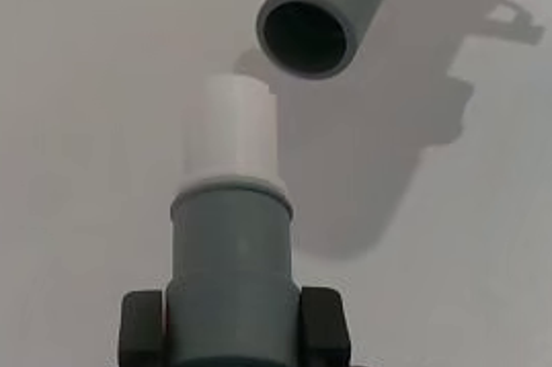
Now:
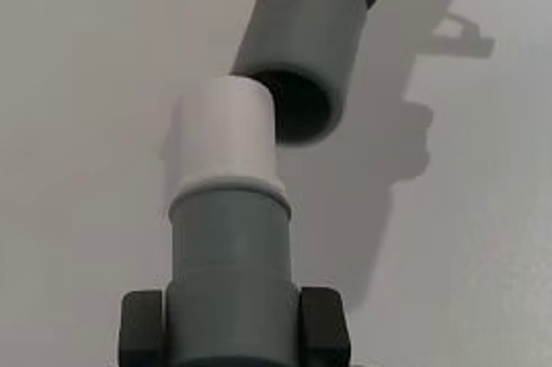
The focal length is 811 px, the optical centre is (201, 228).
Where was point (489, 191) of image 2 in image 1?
[527, 174]
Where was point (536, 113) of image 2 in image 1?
out of view
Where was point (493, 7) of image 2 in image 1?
out of view
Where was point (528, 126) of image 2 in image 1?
out of view
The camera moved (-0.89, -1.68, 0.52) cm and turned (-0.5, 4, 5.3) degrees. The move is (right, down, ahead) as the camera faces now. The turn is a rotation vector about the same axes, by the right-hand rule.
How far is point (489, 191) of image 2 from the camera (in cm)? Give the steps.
In image 1: (527, 174)
Lens distortion: small
With the camera's turn undone = (527, 174) rotated by (0.5, -4, -5.3) degrees = (457, 142)
Disparity in y = 142 - 191 = -49 px
Pixels from centre = 142 - 228 = -86 px
Depth = (focal length * move down - pixels from centre * move ahead) / disparity = (811 * (-1.68) - (-86) * 0.52) / (-49) = (-1362.48 - (-44.72)) / (-49) = -1317.76 / (-49) = 26.9 cm
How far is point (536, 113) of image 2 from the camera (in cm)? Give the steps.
In image 1: out of view, so can't triangulate
Estimated depth ≈ 27.6 cm
